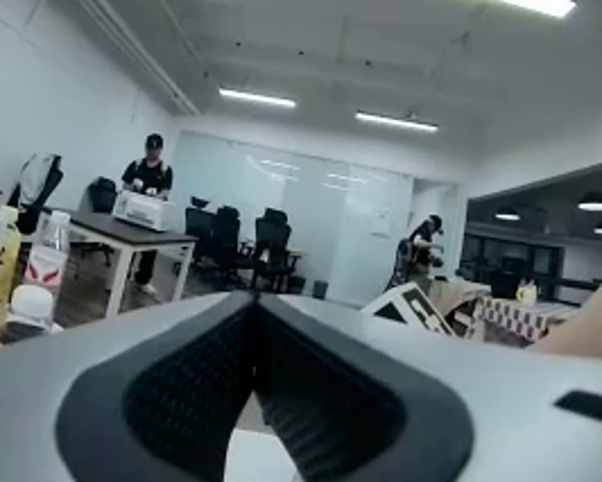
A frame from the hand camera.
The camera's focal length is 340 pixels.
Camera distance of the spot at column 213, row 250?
4.90 m
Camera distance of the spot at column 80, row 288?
2.79 m
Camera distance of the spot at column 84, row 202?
3.89 m
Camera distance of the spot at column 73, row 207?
3.68 m
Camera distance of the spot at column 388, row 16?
3.33 m
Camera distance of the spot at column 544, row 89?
3.95 m
